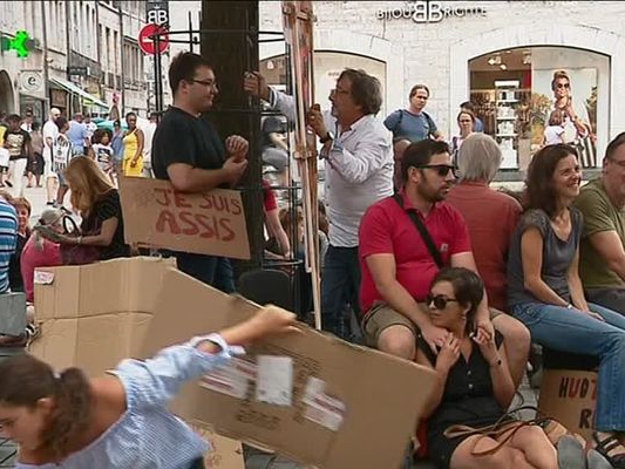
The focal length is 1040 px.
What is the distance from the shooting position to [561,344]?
14.6ft

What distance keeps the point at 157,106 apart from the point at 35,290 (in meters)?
1.63

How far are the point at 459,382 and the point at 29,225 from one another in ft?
15.5

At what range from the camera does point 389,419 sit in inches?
125

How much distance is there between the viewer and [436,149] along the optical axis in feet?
14.7

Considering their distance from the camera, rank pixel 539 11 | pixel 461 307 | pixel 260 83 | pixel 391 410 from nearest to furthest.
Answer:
pixel 391 410 → pixel 461 307 → pixel 260 83 → pixel 539 11

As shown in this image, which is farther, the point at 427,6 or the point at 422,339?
the point at 427,6

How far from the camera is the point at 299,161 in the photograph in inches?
166

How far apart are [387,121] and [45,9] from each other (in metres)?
2.63

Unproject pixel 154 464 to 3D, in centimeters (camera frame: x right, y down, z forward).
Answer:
(-41, 59, 267)

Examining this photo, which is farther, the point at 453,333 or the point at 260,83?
the point at 260,83

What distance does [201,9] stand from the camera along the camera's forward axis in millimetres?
5344

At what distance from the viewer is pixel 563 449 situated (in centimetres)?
395

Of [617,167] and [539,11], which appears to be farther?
[539,11]

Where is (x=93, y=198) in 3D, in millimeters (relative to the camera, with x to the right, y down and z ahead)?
(-1153, -188, 5462)

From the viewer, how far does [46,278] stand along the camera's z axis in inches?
158

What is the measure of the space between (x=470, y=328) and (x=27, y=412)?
2.27 meters

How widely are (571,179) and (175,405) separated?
226 cm

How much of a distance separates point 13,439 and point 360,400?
1096 mm

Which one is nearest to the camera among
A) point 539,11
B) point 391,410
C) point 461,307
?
point 391,410

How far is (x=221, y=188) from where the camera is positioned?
451 centimetres

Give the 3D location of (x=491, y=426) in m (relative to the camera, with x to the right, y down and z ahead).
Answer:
(0.70, 0.75, 4.05)

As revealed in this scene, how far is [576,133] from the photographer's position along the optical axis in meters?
17.1
